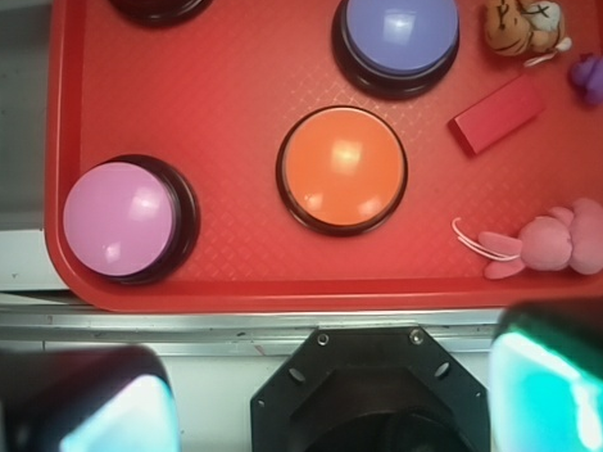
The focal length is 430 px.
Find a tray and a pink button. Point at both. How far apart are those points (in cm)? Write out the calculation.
Tray: pixel (204, 95), depth ≈ 28.8 cm
Pink button: pixel (118, 215), depth ≈ 24.9 cm
Difference across the image ≈ 9.1 cm
Depth difference = 28.8 − 24.9 = 3.9 cm
Straight-line distance = √(difference across the image² + depth difference²) = √(9.1² + 3.9²) = 9.9 cm
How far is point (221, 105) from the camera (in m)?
0.288
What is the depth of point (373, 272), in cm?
28.6
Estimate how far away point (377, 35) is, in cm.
26.2
